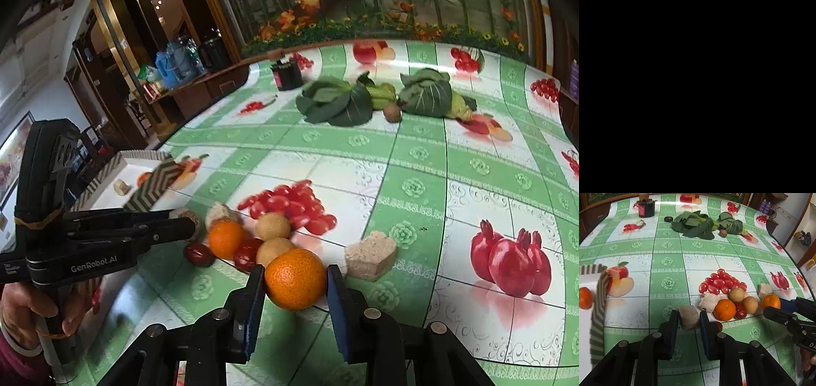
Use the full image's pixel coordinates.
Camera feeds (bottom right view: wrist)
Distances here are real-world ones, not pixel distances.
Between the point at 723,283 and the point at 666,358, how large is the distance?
154 millimetres

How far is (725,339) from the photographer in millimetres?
77

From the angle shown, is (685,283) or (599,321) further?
(685,283)

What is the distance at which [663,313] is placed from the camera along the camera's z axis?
0.469 feet

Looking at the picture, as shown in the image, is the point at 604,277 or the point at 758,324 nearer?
the point at 604,277

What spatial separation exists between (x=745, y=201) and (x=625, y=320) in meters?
1.551

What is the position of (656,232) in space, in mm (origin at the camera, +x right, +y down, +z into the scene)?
(-100, -143, 244)

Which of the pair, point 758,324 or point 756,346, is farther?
point 758,324

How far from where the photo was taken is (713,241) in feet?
0.881

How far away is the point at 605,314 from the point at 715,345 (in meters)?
0.148

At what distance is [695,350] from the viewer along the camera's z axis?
126 millimetres

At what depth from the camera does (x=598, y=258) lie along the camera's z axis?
16.4cm

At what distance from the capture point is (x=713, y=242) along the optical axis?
263mm

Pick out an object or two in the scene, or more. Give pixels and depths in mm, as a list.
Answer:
- brown cube (689, 317): 113 mm
- desk (667, 249): 213 mm

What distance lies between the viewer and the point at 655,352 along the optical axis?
65 mm

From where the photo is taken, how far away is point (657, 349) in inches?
2.69

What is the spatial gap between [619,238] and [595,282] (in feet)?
0.481

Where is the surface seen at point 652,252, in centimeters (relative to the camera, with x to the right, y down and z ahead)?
(-8.6, -7.2, 20.1)
